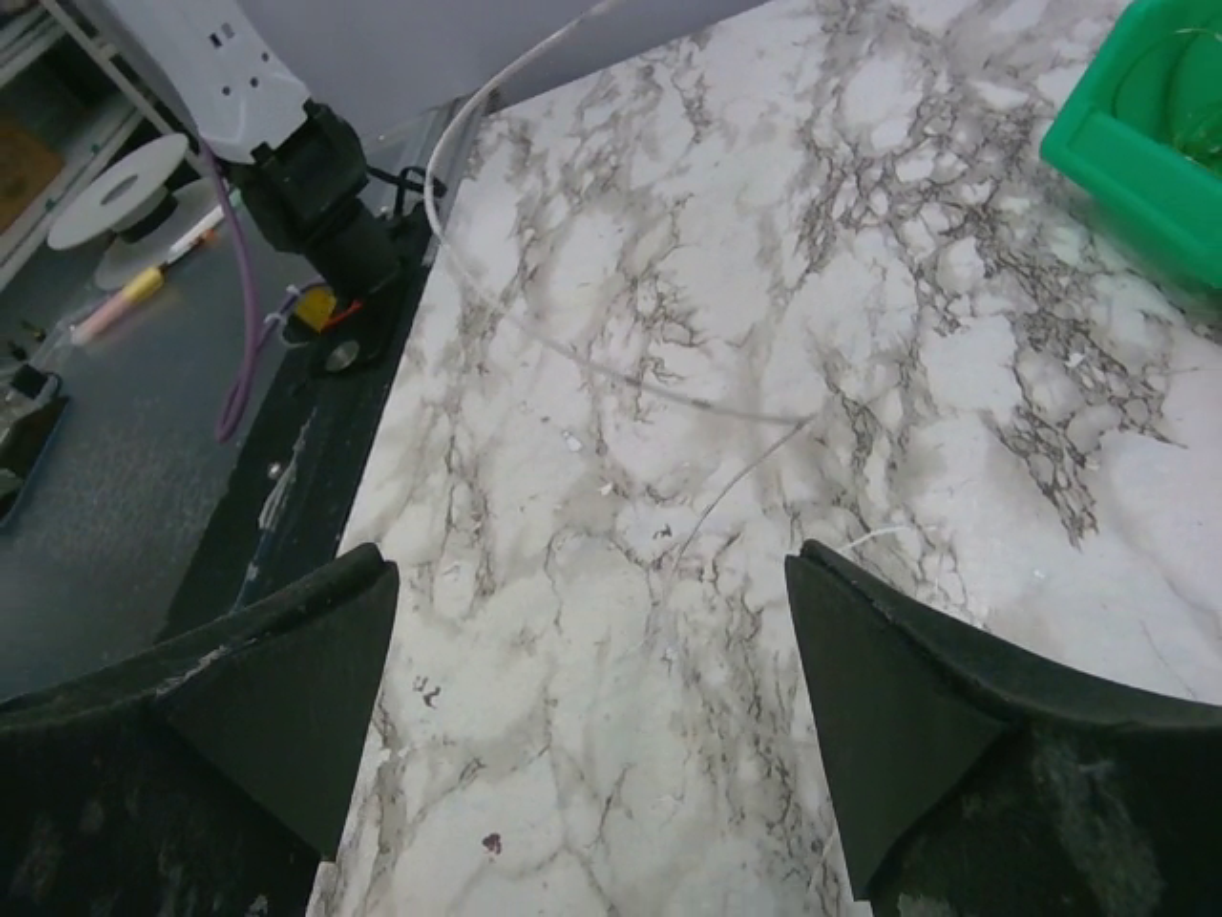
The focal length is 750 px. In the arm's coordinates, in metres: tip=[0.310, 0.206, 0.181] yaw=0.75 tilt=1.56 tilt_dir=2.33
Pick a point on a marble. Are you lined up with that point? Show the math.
Marble: at (592, 574)
Spot straight below the gripper: (778, 791)
Gap right in the picture ≈ -0.075 m
Gap up in the picture ≈ 0.110 m
Picture right, in the arm's axes = (cos(yaw), sin(yaw)) = (cos(0.75), sin(0.75)) = (0.732, 0.682)
Picture up, in the arm's axes = (-sin(yaw), cos(yaw)) = (-0.682, 0.732)
Move = gap right × picture right + gap up × picture up = -0.075 × (0.732, 0.682) + 0.110 × (-0.682, 0.732) = (-0.130, 0.029) m
Target = tip + move = (0.310, 0.206) + (-0.130, 0.029) = (0.180, 0.235) m
Distance to move = √((-0.130)² + 0.029²) = 0.133 m
Lined up (within 0.02 m)? 0.133 ≥ 0.02, so no
